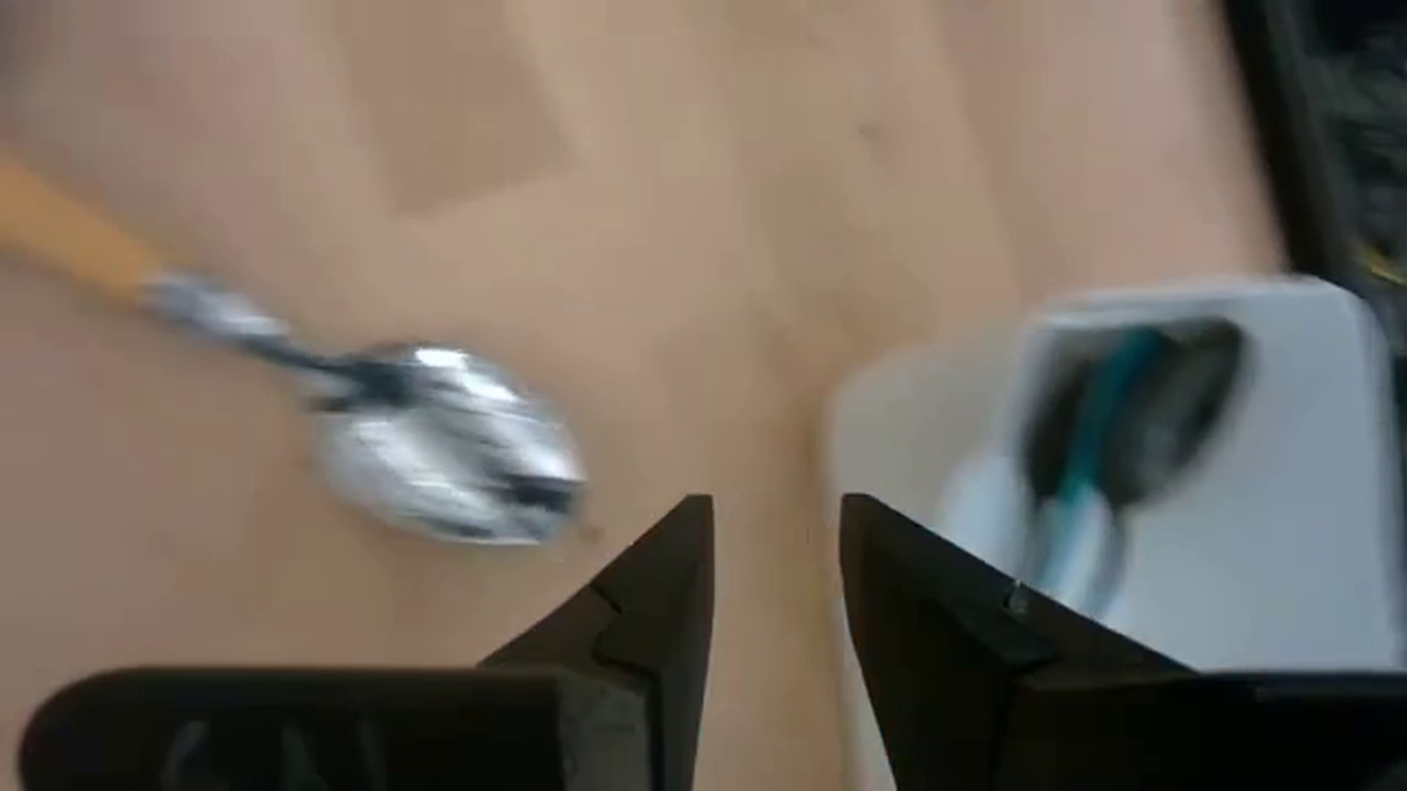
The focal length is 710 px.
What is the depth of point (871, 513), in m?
0.097
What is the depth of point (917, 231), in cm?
23.7
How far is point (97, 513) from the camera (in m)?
0.145
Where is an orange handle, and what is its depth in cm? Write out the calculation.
Position in the image: (56, 229)
Edges: (50, 264), (85, 205)
Span in the image = √((85 − 50)² + (264 − 205)²) = 69 px
Physical span ≈ 1.3 cm
Distance = focal length × physical span / span in the image = 710 × 1.3 / 69 = 13.4 cm
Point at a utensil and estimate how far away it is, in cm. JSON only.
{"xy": [447, 449], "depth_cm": 15.5}
